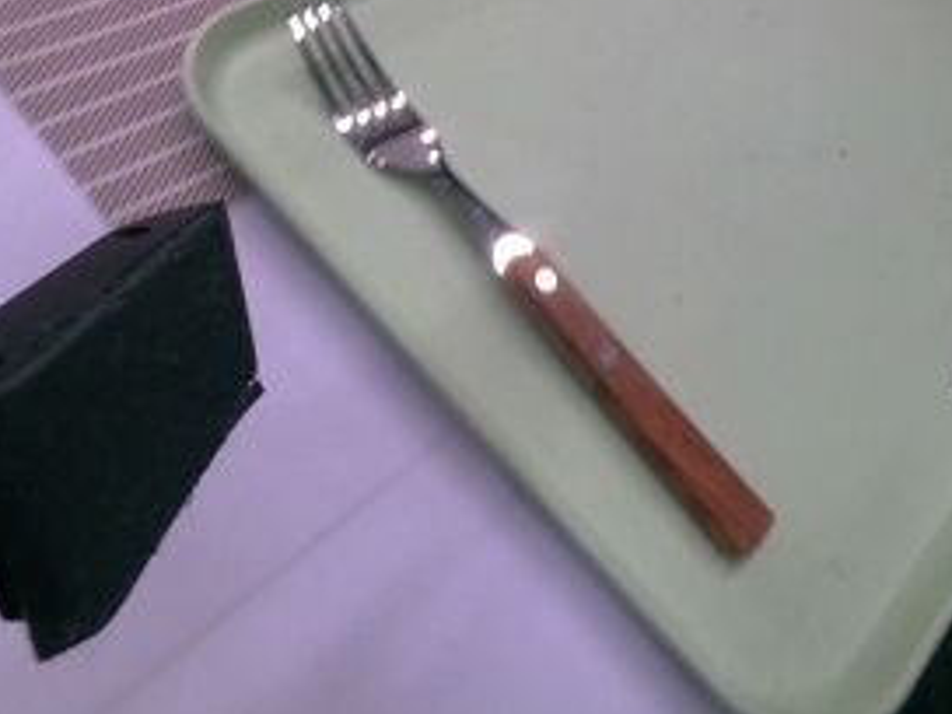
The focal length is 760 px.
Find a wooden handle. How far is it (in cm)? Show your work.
Position in the image: (729, 509)
Edge pixels: (497, 246), (758, 543)
Size in pixels = √((758 − 497)² + (543 − 246)²) = 395 px
Physical size ≈ 10.8 cm
Distance = focal length × physical size / size in pixels = 760 × 10.8 / 395 = 20.8 cm
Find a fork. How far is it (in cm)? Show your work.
Position in the image: (379, 124)
Edge pixels: (293, 14), (748, 550)
Size in pixels = √((748 − 293)² + (550 − 14)²) = 703 px
Physical size ≈ 21.5 cm
Distance = focal length × physical size / size in pixels = 760 × 21.5 / 703 = 23.2 cm
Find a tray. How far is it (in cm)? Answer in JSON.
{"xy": [754, 85], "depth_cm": 28.7}
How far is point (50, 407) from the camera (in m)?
0.061
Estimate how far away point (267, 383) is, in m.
0.191
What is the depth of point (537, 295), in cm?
21.5
